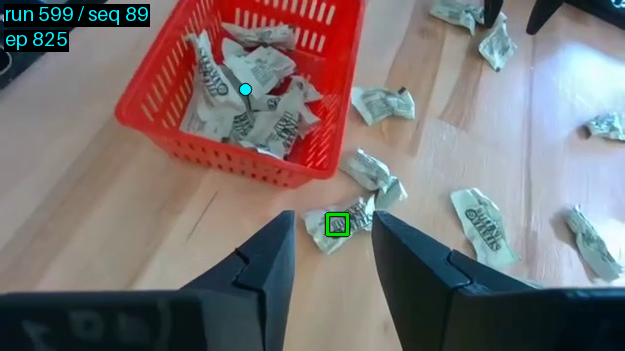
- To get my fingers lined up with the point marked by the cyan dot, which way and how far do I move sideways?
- Left: 2.2 in.
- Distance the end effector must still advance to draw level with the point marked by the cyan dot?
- 5.0 in.
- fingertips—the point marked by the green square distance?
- 3.8 in.
